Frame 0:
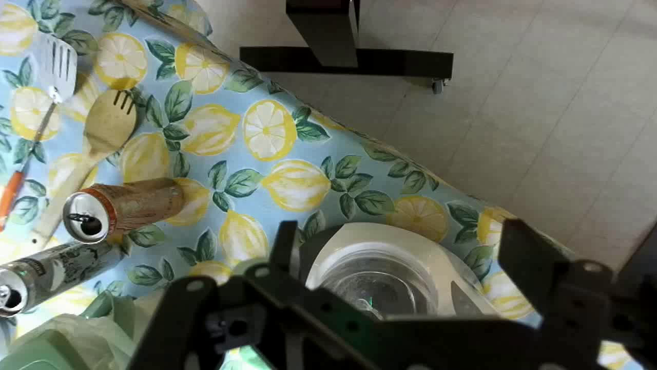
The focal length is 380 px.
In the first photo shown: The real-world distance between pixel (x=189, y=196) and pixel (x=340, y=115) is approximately 32.3 in.
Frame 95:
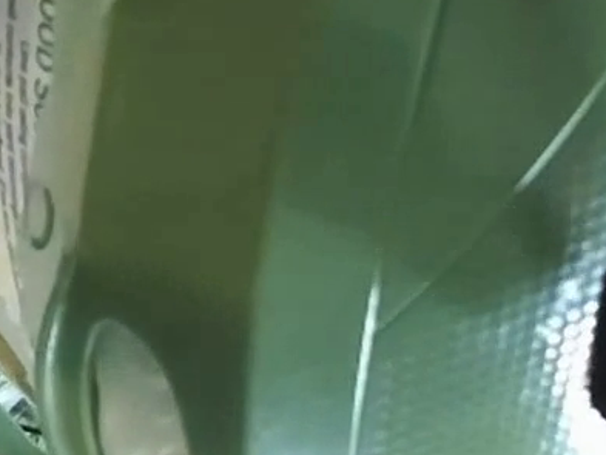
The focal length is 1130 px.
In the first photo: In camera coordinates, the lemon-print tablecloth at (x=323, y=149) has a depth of 19.6 in.
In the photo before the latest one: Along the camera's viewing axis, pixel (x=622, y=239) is 47.9 in out.
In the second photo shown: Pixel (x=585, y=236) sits 6.5 in from the camera.
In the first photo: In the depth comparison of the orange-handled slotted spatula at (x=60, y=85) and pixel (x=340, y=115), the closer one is the orange-handled slotted spatula at (x=60, y=85).
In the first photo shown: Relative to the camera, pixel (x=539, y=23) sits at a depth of 45.7 in.
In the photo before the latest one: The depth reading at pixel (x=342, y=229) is 19.1 in.
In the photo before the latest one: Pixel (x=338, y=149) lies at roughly 19.5 in from the camera.
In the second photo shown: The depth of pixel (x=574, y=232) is 6.4 in.
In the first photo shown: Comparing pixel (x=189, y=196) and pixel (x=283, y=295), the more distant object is pixel (x=189, y=196).
